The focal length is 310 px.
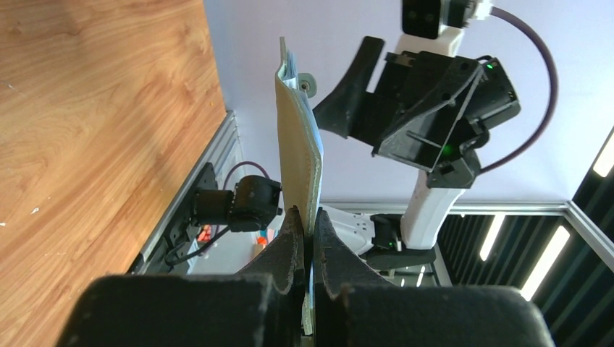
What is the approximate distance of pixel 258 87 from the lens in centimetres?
73.4

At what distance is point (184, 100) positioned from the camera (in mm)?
519

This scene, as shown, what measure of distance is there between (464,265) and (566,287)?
1717mm

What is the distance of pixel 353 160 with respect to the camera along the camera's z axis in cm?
84.9

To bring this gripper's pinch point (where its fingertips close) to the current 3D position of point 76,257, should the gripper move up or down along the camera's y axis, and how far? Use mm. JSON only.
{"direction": "down", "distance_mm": 61}

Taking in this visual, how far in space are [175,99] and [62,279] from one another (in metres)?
0.296

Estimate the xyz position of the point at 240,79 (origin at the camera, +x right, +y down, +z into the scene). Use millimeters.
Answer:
(-167, -226, 724)

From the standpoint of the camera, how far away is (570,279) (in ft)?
7.823

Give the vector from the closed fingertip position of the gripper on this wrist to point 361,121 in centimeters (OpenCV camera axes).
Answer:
(5.2, -7.5, 17.3)

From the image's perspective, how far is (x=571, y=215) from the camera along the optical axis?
2.819 feet

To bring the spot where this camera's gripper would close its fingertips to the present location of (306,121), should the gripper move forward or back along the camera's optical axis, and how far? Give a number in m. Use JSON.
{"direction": "back", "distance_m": 0.031}

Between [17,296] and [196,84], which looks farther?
[196,84]

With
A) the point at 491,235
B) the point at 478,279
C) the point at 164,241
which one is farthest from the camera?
the point at 478,279

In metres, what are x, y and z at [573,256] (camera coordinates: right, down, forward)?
(1.980, 0.606, 2.346)

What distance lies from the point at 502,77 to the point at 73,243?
0.456 meters

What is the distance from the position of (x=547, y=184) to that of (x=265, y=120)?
0.787m

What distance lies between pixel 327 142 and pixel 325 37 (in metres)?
0.260

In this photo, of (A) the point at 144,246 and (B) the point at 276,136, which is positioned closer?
(A) the point at 144,246

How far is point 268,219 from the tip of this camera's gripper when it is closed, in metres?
0.372

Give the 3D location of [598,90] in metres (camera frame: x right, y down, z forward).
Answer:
(0.642, -0.195, 0.695)

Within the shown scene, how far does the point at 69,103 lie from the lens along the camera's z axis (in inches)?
11.41

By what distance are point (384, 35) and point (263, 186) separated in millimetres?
411

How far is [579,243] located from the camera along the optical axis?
2.296 m

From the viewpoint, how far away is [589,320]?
86.45 inches

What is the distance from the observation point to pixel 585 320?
2.224 metres

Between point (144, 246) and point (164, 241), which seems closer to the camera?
point (144, 246)

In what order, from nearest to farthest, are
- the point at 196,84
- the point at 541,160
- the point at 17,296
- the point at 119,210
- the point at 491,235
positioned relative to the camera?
the point at 17,296 → the point at 119,210 → the point at 196,84 → the point at 541,160 → the point at 491,235
